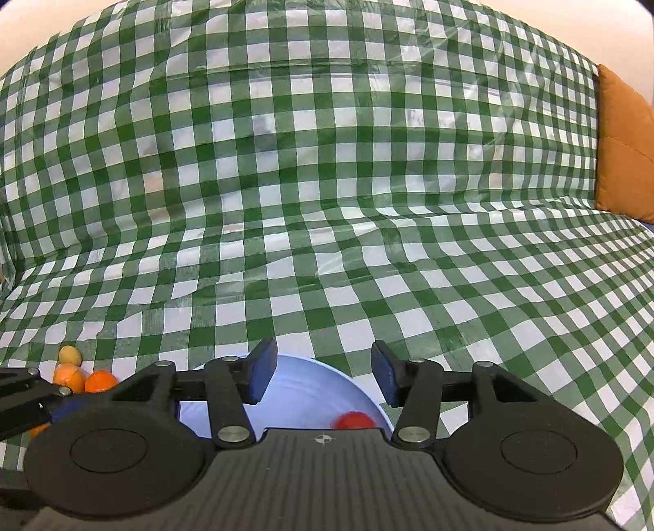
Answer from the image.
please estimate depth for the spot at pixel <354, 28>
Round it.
Around 36 cm
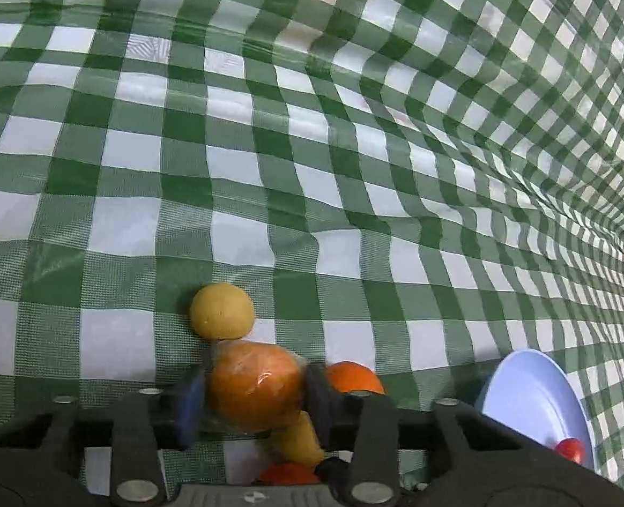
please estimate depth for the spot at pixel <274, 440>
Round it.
Around 16 cm
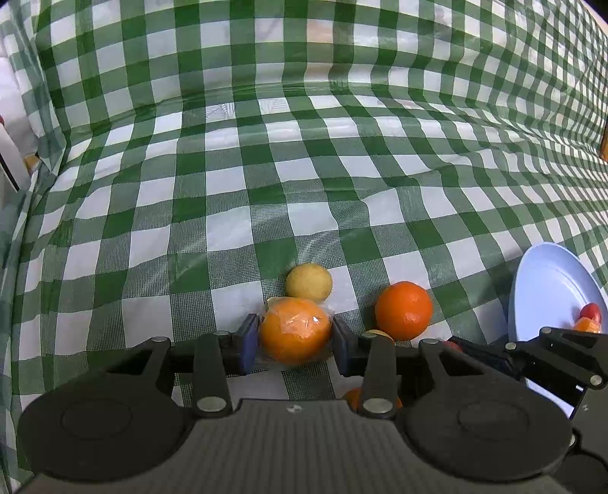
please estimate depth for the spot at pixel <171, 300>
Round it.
Around 16 cm
